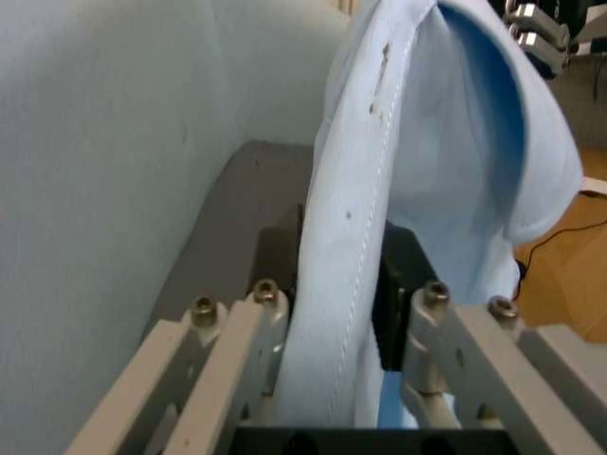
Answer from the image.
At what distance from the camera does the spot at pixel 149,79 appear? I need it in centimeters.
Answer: 53.5 centimeters
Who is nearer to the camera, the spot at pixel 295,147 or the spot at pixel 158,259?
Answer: the spot at pixel 158,259
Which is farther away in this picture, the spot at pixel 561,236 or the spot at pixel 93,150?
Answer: the spot at pixel 561,236
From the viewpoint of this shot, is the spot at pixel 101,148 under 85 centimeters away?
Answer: yes
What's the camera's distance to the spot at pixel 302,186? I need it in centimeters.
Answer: 70.4 centimeters
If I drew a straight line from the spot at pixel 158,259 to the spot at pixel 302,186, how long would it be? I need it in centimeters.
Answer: 31.9 centimeters
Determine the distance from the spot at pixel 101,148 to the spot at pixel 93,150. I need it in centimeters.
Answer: 1.4 centimeters
